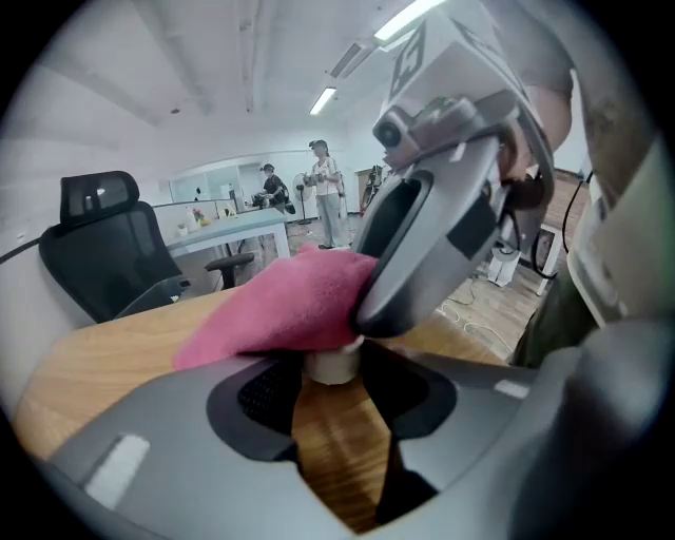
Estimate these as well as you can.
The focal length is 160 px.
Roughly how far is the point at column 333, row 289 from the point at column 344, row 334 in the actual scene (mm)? 28 mm
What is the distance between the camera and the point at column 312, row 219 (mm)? 5010 mm
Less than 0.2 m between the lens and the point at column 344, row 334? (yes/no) Yes
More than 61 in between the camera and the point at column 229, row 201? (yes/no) Yes
